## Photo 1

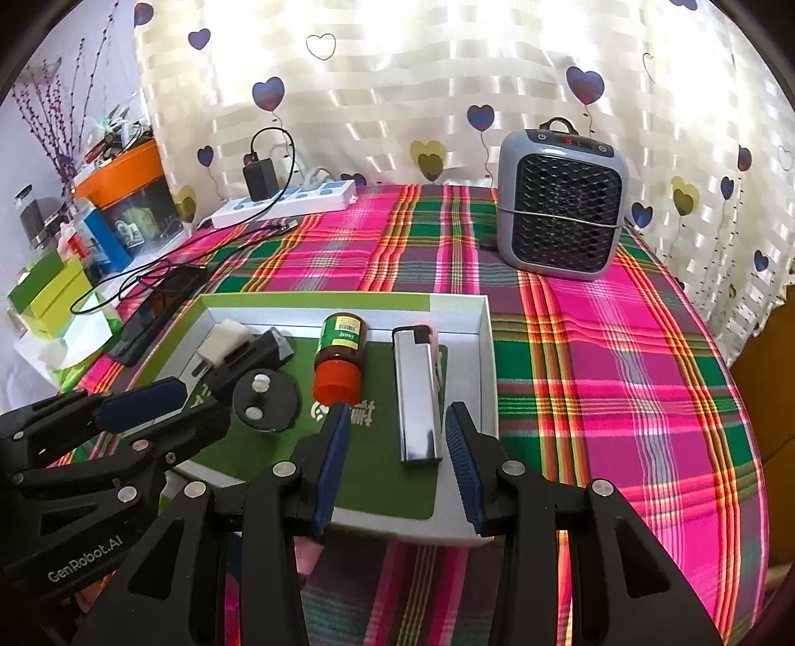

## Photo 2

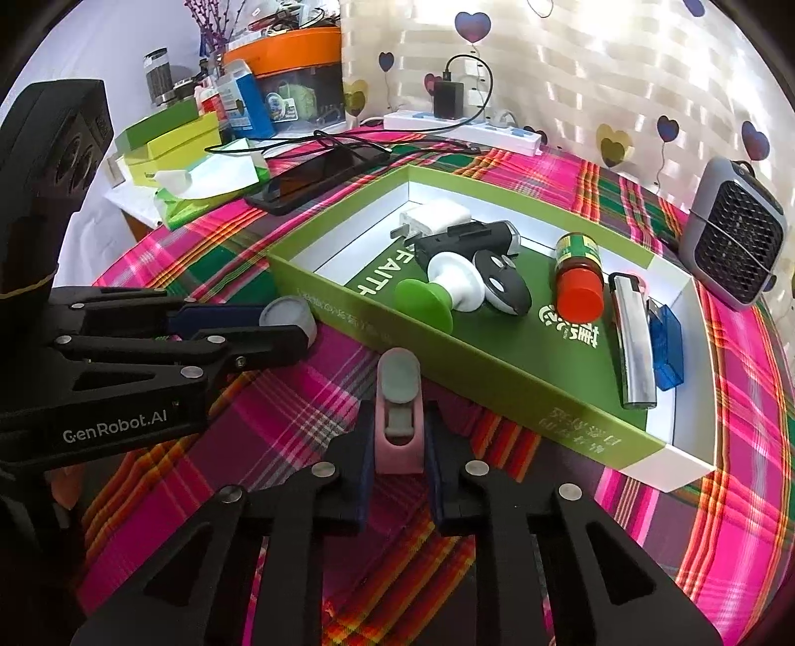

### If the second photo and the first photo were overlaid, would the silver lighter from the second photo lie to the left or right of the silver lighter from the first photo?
right

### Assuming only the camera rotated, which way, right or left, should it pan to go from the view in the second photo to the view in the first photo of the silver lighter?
right

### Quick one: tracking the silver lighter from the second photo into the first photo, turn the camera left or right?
left

